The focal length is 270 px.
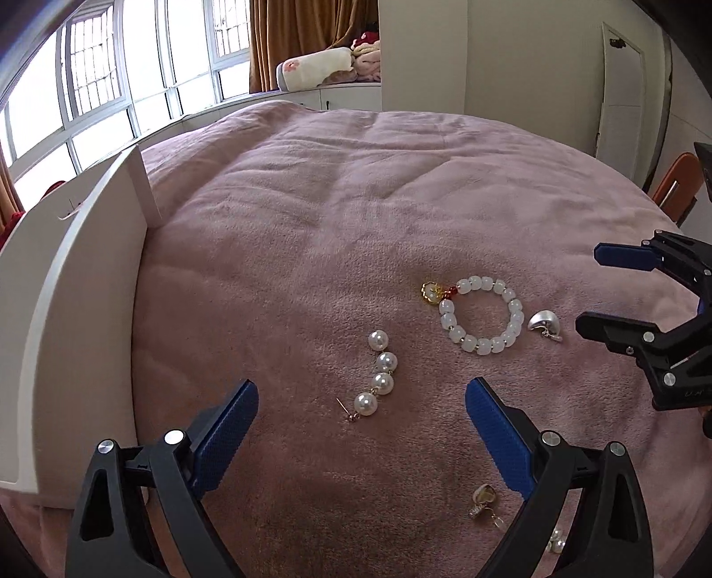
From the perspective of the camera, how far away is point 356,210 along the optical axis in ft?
0.80

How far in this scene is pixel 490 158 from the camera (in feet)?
1.17

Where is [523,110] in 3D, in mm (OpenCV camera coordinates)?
(790, -942, 877)

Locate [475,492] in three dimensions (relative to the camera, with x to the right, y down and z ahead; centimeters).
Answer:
(5.9, 9.5, 10.6)

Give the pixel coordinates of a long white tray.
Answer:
(80, 311)

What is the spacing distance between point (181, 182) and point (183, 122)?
6.173 ft

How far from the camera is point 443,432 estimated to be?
12.7cm

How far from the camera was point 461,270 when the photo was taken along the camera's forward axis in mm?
196

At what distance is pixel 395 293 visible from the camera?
0.591 ft

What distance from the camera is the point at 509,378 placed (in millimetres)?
145

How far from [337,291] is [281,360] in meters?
0.06

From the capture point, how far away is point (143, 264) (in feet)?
0.64

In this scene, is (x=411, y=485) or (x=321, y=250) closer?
(x=411, y=485)

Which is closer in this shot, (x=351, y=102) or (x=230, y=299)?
(x=230, y=299)

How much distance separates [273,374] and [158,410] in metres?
0.08

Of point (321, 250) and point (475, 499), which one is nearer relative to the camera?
point (475, 499)

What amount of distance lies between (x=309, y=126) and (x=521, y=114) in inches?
44.96

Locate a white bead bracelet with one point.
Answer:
(447,307)

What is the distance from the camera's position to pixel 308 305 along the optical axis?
0.562 ft
